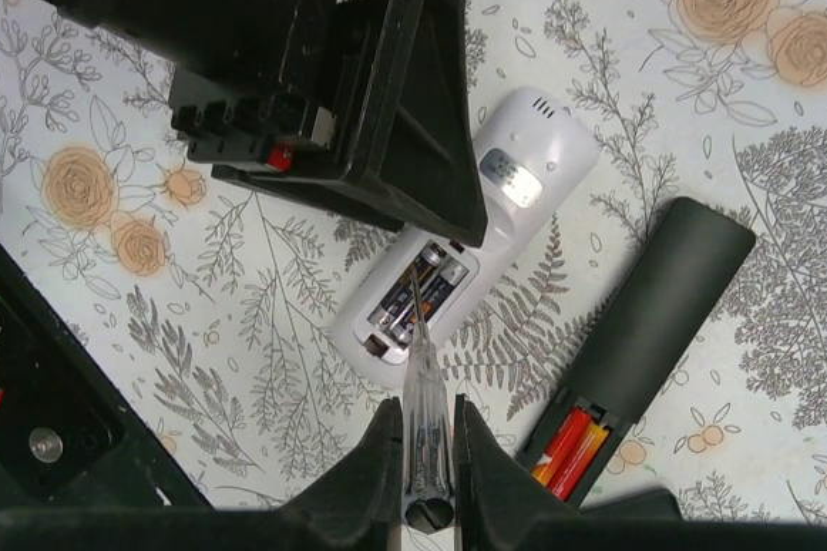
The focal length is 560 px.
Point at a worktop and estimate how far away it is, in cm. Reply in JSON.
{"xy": [782, 178], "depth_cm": 23.1}
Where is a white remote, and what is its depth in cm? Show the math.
Location: (517, 178)
Opposite edges: (353, 366), (568, 110)
Size in pixels = √((568 - 353)² + (366 - 110)²) = 334 px
Real size ≈ 14.3 cm
Depth = focal length · real size / size in pixels = 560 · 14.3 / 334 = 24.0 cm
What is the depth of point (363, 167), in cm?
14.8
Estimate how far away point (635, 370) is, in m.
0.24
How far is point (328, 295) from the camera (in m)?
0.27
